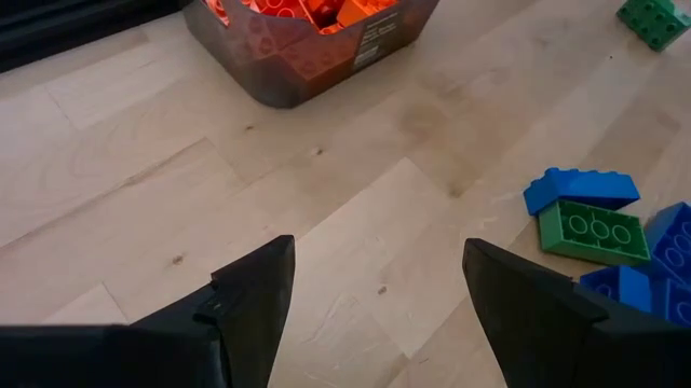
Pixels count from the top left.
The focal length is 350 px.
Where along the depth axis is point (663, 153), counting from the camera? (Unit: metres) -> 0.312
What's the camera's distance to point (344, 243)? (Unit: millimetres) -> 222
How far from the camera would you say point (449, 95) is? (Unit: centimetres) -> 29.6
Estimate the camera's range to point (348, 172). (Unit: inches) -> 9.7
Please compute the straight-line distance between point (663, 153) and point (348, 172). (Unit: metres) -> 0.293
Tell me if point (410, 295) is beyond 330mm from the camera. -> No.
